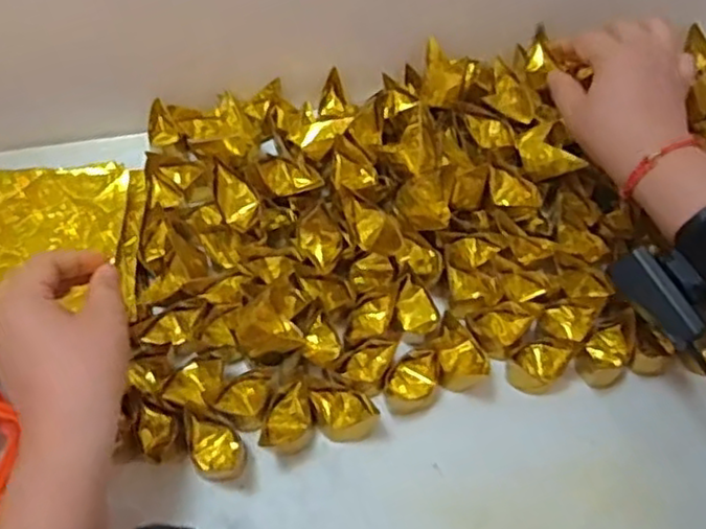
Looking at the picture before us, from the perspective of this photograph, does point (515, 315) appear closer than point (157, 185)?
Yes

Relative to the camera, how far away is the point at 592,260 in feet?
1.822

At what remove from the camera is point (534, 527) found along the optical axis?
488mm

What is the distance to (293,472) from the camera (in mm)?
506

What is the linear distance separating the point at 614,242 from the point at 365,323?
0.651ft

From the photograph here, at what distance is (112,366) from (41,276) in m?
0.070

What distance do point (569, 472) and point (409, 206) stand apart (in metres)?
0.223

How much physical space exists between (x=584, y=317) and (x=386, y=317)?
0.148 meters

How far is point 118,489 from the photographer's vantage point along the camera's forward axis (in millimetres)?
494

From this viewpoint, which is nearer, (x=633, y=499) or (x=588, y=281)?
(x=633, y=499)

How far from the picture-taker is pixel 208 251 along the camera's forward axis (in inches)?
22.49

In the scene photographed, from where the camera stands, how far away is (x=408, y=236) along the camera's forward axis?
1.853 ft

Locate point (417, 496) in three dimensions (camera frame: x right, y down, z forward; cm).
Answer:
(4.5, 15.9, 49.7)

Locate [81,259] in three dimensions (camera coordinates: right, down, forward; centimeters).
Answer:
(-17.4, -0.3, 46.3)

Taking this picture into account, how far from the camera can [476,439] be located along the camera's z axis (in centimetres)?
51.2

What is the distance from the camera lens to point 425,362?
52.0 cm

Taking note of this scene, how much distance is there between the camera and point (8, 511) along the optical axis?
374mm

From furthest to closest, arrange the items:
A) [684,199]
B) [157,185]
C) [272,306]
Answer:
[157,185]
[272,306]
[684,199]

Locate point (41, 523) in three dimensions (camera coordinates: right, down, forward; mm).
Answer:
(-158, 132, 369)

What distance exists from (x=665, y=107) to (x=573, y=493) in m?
0.275

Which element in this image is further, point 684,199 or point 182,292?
point 182,292

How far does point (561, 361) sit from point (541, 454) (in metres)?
0.067

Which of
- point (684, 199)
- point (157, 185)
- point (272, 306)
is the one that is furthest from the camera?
point (157, 185)
